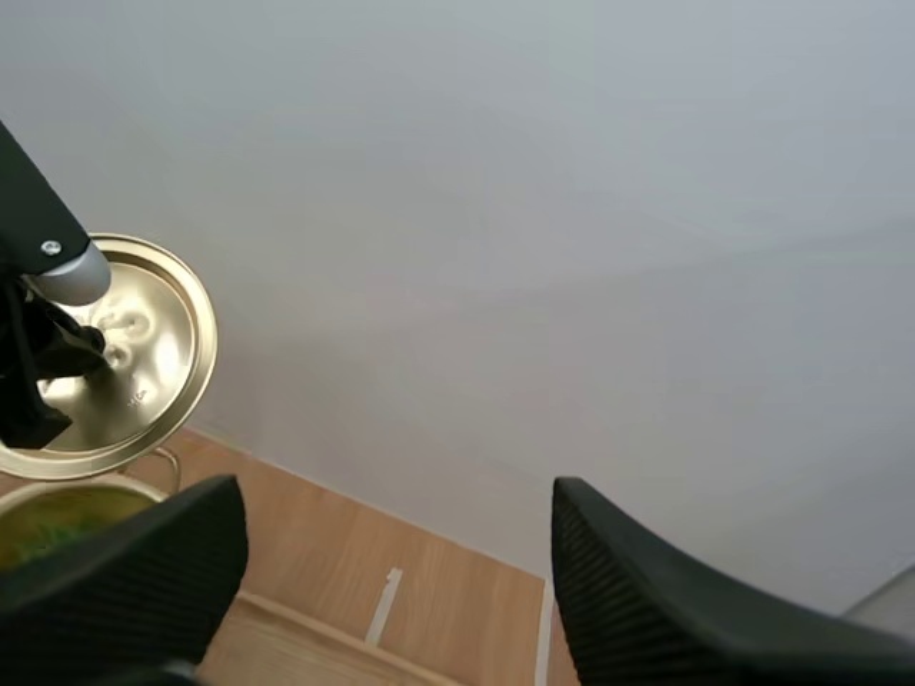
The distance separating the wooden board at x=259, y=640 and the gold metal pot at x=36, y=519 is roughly 20.5 cm.
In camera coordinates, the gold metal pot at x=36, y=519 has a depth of 44.1 cm.
